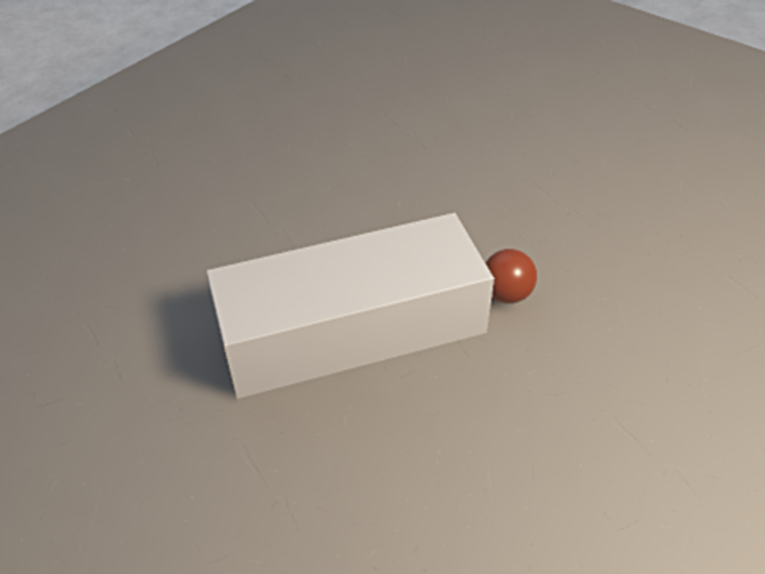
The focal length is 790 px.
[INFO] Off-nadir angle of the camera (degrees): 43
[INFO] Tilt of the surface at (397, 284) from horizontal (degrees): 0
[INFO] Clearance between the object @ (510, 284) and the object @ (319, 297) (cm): 0.9
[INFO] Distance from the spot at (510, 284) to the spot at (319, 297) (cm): 14.8
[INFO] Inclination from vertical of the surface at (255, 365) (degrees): 0
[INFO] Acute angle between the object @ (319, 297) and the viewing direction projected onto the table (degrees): 73
